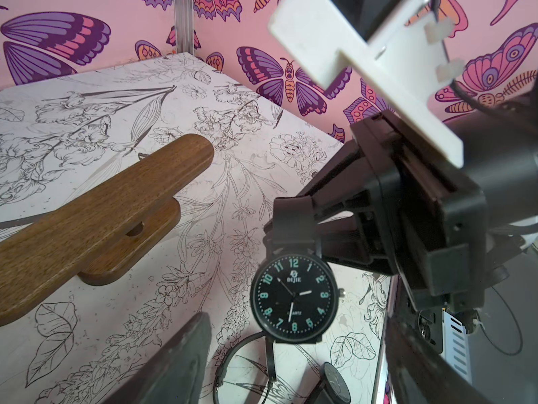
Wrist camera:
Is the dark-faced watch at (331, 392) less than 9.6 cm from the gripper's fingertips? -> No
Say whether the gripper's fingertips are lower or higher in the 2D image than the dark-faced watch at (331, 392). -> Higher
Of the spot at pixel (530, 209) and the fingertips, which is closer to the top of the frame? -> The spot at pixel (530, 209)
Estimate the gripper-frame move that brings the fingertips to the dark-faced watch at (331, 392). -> 3.2 cm right / 17.9 cm down / 5.9 cm forward
